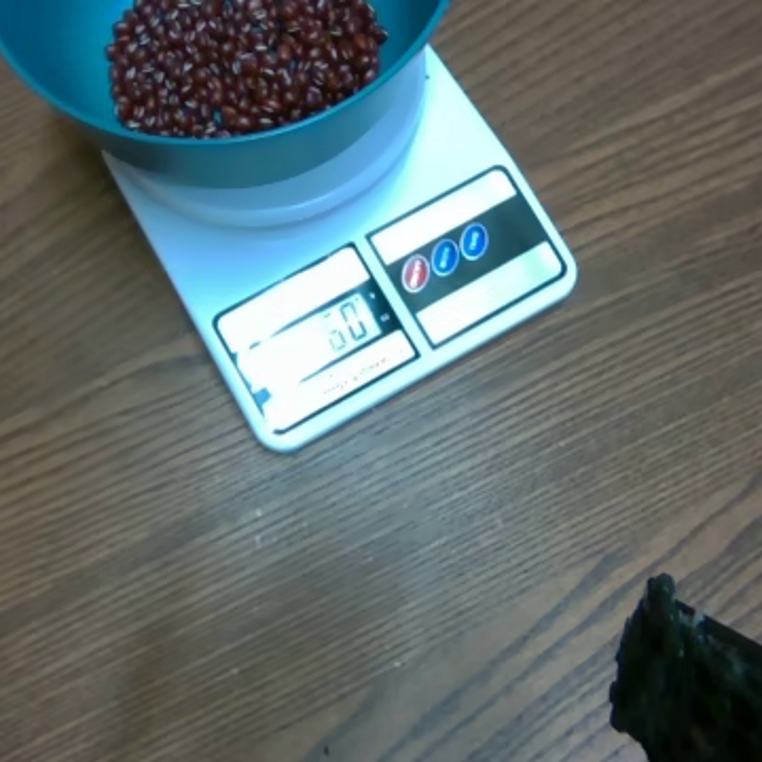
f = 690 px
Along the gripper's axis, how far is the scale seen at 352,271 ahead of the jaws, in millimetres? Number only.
205
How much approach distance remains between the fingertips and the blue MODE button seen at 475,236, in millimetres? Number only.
215
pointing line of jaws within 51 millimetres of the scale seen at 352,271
yes
